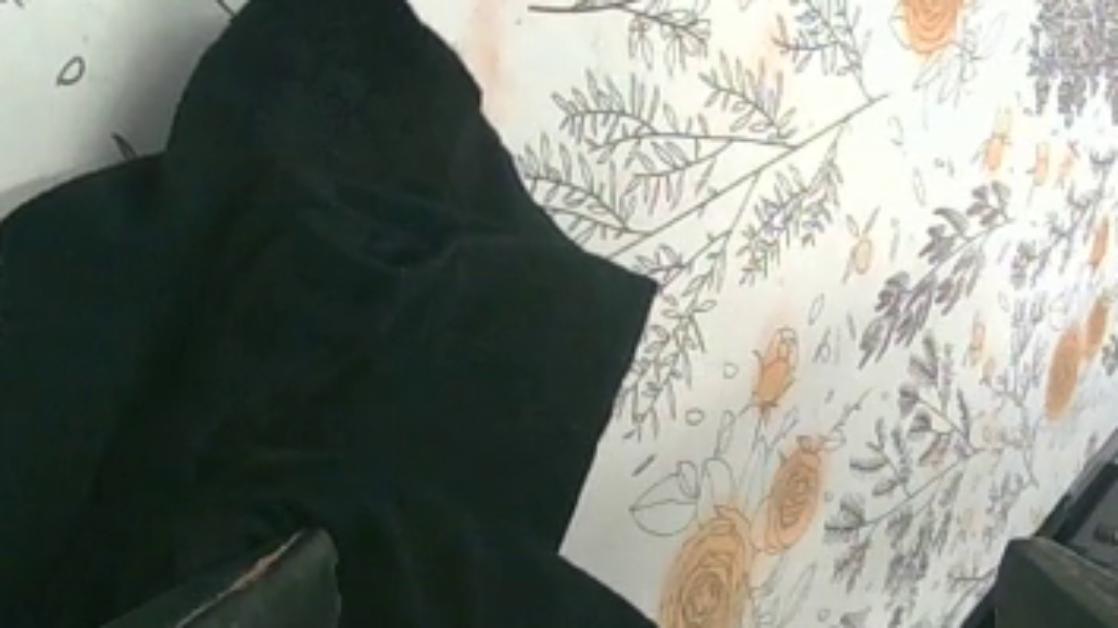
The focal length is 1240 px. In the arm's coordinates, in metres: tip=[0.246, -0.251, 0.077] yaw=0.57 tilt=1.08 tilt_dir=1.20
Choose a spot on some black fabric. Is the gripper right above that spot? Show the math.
Black fabric: pixel (307, 317)
Where the gripper would land: (449, 502)
Gap right in the image ≈ -0.019 m
Gap up in the image ≈ 0.030 m
Image right, in the arm's axes = (cos(yaw), sin(yaw)) = (cos(0.57), sin(0.57)) = (0.842, 0.540)
Image up, in the arm's axes = (-sin(yaw), cos(yaw)) = (-0.540, 0.842)
Move = gap right × image right + gap up × image up = -0.019 × (0.842, 0.540) + 0.030 × (-0.540, 0.842) = (-0.032, 0.015) m
New position = tip + move = (0.246, -0.251) + (-0.032, 0.015) = (0.214, -0.236) m
Distance to move = √((-0.032)² + 0.015²) = 0.035 m
Lined up (within 0.02 m)? 0.035 ≥ 0.02, so no
